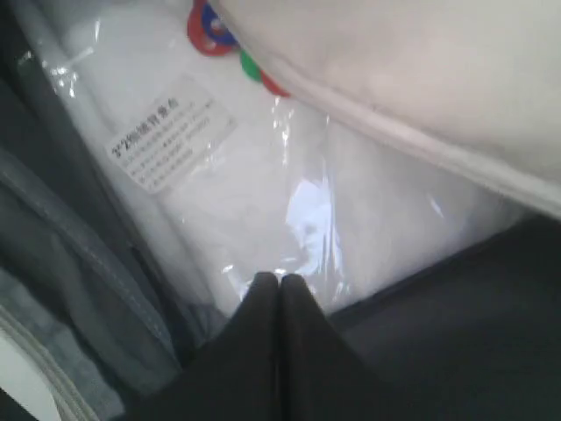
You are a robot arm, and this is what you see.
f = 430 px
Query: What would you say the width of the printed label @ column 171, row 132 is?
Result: about 1.3 in
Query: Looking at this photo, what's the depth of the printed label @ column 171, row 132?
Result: about 7.6 in
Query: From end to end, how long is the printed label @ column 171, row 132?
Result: about 2.0 in
